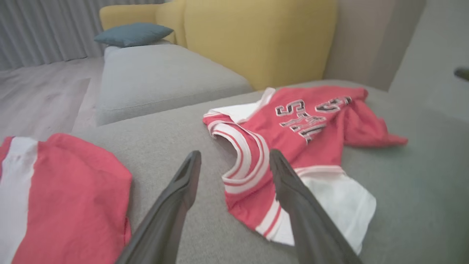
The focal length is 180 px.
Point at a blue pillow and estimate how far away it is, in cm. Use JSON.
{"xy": [137, 34], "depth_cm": 136.8}
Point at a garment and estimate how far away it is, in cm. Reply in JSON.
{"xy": [303, 121], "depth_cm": 29.4}
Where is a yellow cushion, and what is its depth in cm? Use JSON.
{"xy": [264, 37], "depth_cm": 64.3}
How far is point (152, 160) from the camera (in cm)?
26.2
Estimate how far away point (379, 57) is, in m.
0.634
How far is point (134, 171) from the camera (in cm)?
24.5
